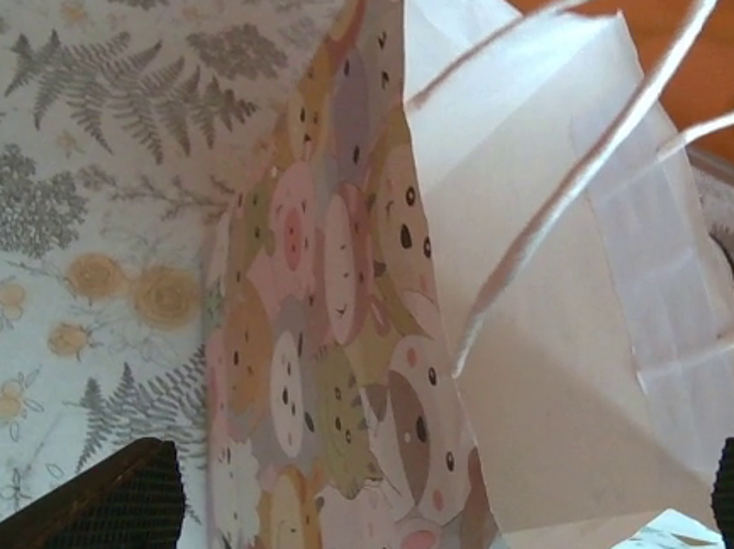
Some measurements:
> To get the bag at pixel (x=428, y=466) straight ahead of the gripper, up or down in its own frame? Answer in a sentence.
To aim directly at the bag at pixel (x=428, y=466), the end effector must shift, in its own frame, down.
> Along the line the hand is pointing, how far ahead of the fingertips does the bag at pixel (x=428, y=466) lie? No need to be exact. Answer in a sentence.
Only counting the approach direction, the bag is forward of the fingertip plane by 2 in.
